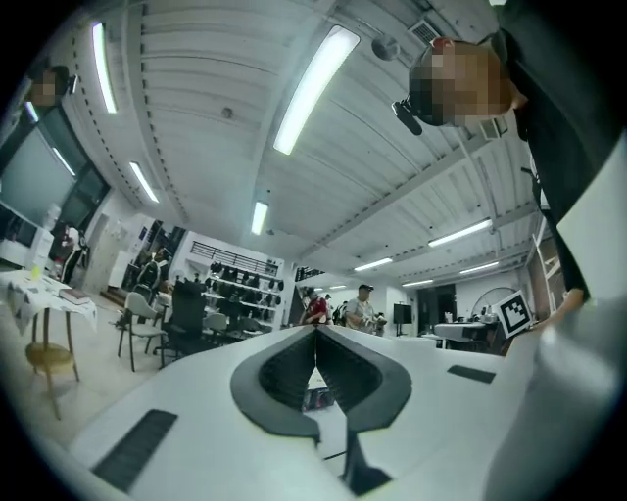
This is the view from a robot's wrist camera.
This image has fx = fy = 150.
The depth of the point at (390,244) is 3.32 m.
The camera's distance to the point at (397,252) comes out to 3.65 m.
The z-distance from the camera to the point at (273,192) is 2.44 m.
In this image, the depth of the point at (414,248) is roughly 3.29 m.
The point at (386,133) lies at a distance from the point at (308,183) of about 1.29 m.
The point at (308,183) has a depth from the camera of 2.18 m.
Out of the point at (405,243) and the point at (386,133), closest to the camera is the point at (386,133).
